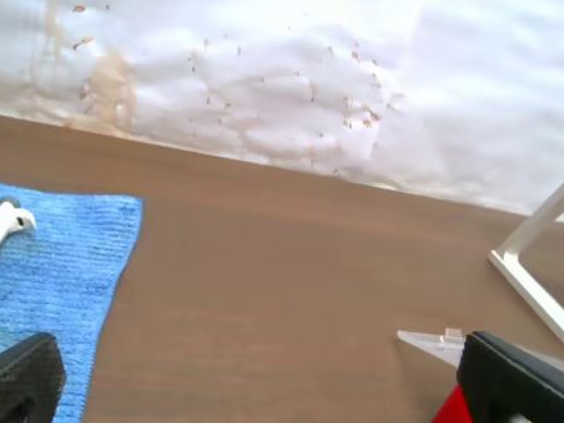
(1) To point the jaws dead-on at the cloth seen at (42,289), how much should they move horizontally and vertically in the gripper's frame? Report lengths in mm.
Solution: Left by 174 mm; down by 126 mm
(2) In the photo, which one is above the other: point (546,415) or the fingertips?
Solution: The fingertips
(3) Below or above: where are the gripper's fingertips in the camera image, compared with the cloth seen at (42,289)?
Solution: Below
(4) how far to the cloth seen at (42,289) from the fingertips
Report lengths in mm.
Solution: Approximately 277 mm
